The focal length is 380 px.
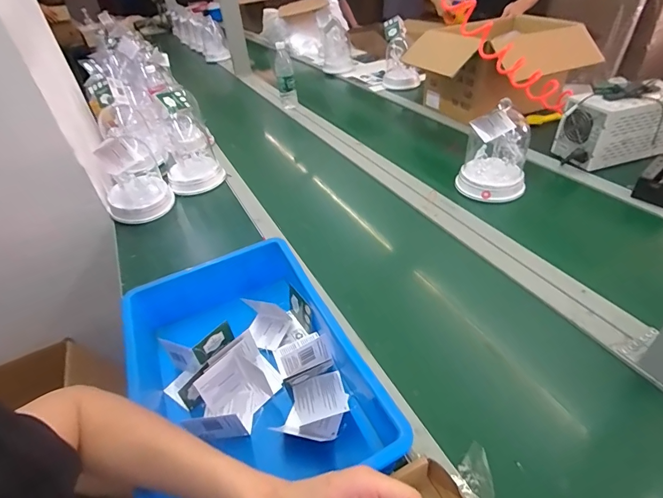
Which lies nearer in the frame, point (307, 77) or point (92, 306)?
point (92, 306)

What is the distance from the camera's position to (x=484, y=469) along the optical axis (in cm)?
43.2

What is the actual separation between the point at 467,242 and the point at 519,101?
0.62 meters

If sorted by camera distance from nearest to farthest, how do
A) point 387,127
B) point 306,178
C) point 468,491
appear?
point 468,491, point 387,127, point 306,178

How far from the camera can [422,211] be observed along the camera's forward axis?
33.57 inches

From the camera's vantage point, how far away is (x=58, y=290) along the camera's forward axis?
0.99m

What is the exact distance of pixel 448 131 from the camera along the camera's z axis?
1.28 metres

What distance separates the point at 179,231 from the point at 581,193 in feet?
3.37

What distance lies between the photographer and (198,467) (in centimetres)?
33.9

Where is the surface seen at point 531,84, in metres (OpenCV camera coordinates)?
(0.516, -0.423, 0.972)

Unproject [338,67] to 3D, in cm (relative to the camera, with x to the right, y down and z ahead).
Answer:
(3.4, -86.0, 178.4)

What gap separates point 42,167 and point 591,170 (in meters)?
1.27

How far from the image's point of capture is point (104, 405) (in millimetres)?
365

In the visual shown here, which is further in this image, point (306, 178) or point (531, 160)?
point (306, 178)

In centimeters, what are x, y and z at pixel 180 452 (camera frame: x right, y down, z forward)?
(-13.8, 18.6, 34.5)

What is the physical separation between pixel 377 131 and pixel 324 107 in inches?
15.45

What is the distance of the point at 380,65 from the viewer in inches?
69.62

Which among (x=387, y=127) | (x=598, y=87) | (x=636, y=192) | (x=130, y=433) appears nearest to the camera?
(x=130, y=433)

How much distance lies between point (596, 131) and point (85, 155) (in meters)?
1.18

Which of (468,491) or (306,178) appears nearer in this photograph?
(468,491)

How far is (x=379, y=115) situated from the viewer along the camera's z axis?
1722 millimetres

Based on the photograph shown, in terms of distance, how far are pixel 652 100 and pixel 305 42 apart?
70.96 inches

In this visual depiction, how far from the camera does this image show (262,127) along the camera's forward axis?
216.0cm
